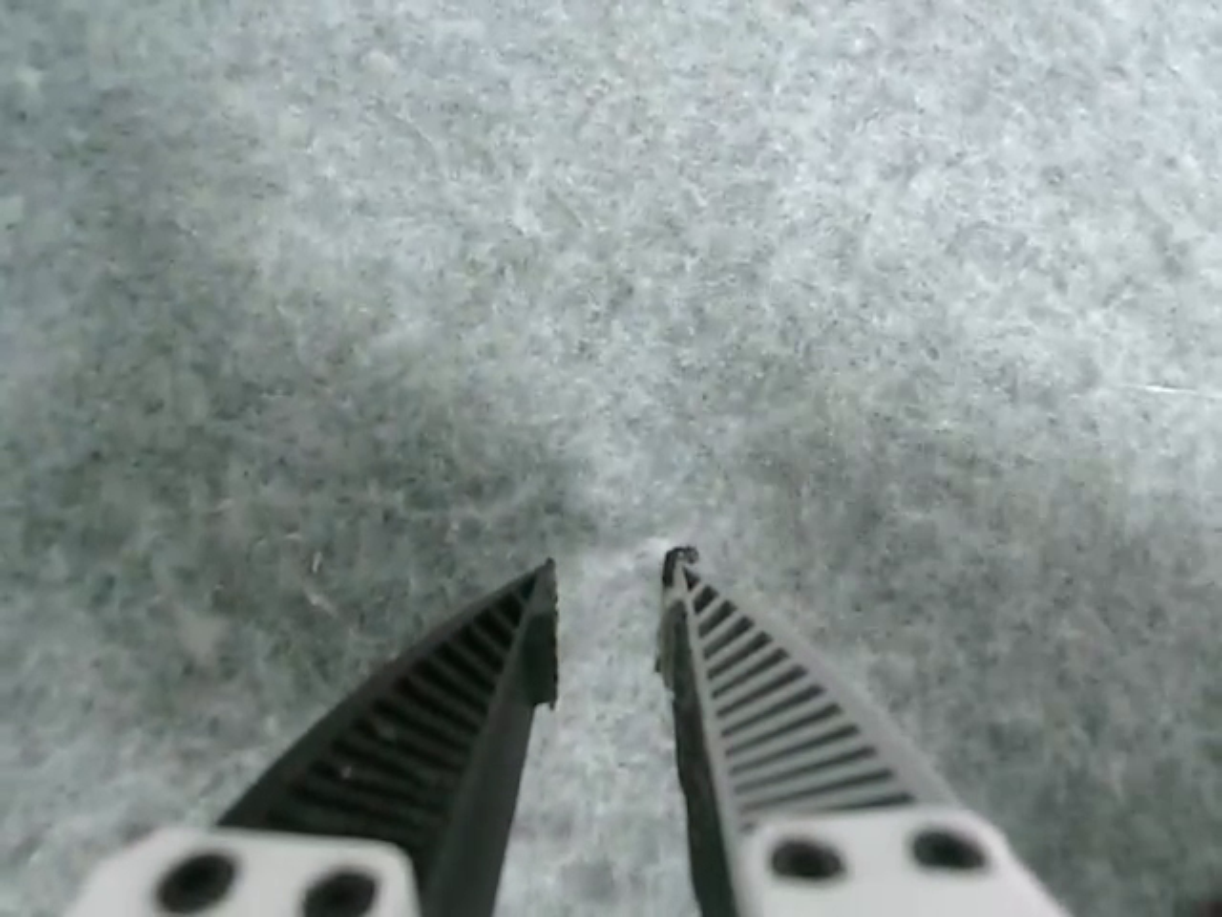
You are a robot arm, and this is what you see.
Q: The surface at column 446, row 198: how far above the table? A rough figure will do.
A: 0 millimetres
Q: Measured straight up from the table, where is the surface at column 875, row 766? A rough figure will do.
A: 66 millimetres
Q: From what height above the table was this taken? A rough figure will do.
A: 148 millimetres
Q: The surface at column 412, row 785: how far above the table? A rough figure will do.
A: 52 millimetres
